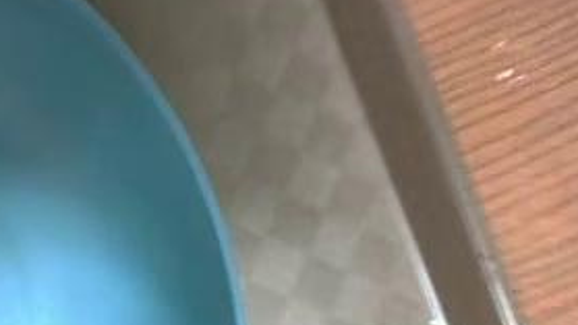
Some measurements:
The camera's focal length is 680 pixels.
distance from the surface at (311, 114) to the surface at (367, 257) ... 0.042 metres
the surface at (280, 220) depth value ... 0.185 metres
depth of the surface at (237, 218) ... 0.181 metres
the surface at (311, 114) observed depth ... 0.189 metres
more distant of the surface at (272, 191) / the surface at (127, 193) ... the surface at (272, 191)
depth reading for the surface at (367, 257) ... 0.194 metres
